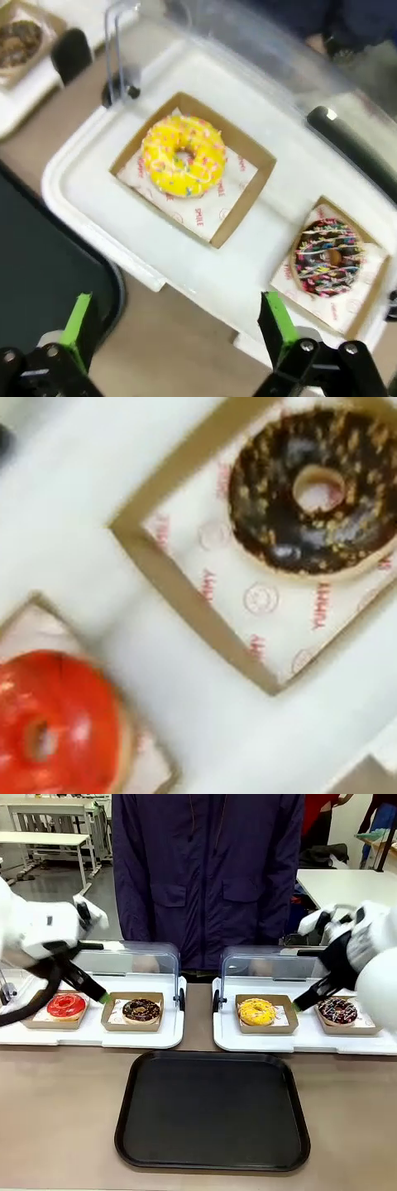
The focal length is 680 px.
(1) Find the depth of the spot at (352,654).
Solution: It's 13.1 inches away.
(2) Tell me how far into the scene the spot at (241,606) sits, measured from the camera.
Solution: It's 13.9 inches away.
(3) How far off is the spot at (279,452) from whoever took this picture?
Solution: About 13.1 inches from the camera.
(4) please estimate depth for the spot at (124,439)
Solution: About 15.8 inches from the camera.
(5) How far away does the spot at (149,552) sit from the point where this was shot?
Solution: The spot at (149,552) sits about 14.3 inches away.
